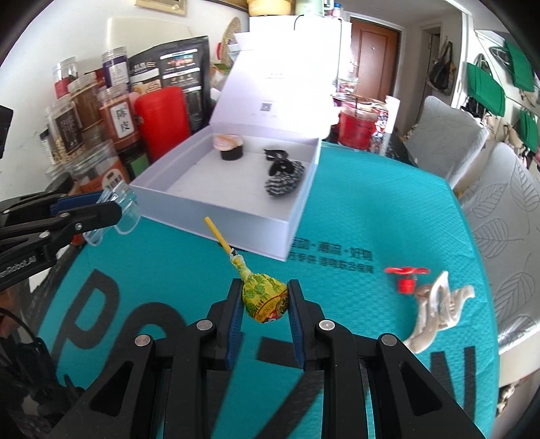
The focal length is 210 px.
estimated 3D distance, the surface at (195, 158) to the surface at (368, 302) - 36.3 cm
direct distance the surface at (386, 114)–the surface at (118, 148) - 67.0 cm
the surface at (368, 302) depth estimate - 18.8 cm
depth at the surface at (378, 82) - 256.6 cm
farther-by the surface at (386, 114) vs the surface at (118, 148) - 18.9 cm
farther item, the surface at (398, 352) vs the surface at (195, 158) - The surface at (195, 158)
